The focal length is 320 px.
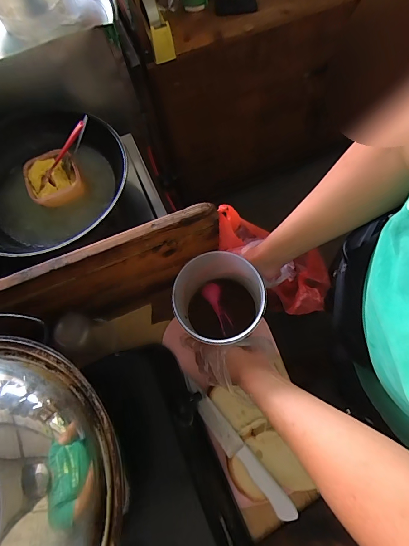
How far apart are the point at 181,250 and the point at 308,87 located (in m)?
0.928

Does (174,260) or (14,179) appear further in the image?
(14,179)

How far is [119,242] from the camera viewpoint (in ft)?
1.395

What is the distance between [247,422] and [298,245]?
30.7 cm

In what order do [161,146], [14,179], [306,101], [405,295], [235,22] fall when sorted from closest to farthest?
[405,295] → [14,179] → [235,22] → [161,146] → [306,101]

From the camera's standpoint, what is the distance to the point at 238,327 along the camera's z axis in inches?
20.64

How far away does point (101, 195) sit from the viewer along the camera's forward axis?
2.312ft

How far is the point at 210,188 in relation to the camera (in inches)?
51.53

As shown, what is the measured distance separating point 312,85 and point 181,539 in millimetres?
1280

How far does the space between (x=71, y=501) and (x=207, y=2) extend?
109.9cm

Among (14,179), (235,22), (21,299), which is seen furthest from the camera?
(235,22)

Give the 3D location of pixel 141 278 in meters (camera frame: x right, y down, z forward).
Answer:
(-0.113, 0.006, 0.565)

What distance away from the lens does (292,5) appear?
32.59 inches

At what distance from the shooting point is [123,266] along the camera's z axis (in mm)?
491

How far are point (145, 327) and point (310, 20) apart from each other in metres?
0.951

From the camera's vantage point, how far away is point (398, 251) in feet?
1.084

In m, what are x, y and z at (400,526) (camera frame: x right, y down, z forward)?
(0.151, 0.194, 0.264)

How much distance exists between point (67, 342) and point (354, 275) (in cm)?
46.4

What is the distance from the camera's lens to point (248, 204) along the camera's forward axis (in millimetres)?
1442

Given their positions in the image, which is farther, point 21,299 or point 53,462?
point 21,299

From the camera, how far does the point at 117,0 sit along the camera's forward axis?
2.283ft

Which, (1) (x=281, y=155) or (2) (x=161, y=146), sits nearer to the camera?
(2) (x=161, y=146)

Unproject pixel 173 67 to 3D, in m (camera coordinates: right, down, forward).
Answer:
(-0.084, -0.549, 0.815)
